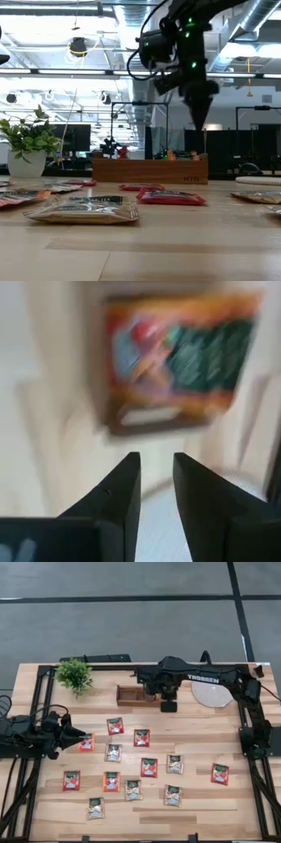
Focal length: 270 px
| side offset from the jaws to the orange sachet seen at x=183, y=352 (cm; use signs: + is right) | 2.0 |
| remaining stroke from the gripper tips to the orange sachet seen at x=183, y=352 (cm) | 6.6 |
